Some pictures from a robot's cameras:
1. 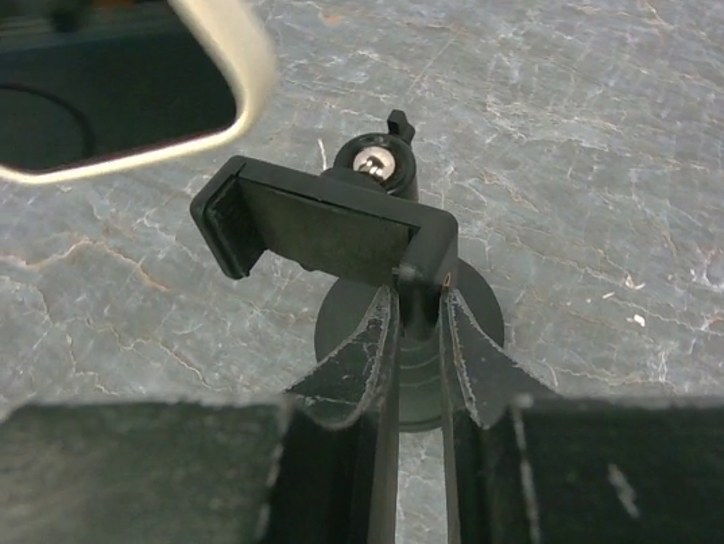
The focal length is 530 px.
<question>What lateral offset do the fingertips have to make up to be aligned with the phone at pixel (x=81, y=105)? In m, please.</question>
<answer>0.060 m left</answer>
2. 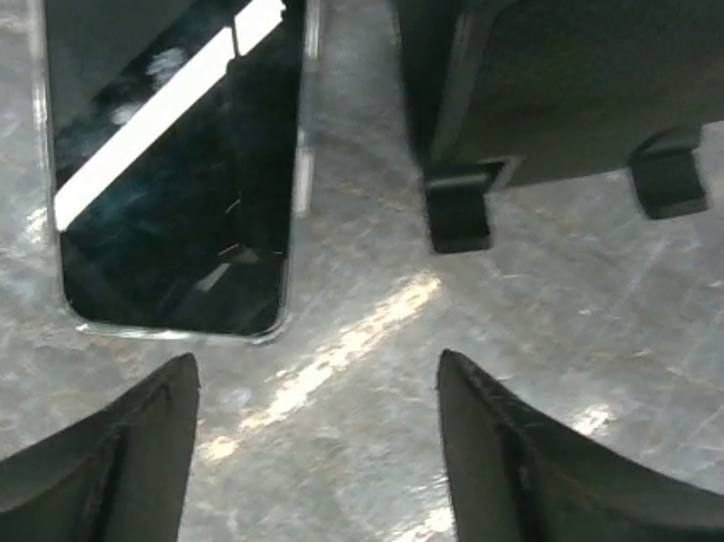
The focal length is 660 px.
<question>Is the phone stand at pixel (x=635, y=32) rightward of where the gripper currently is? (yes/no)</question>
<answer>yes</answer>
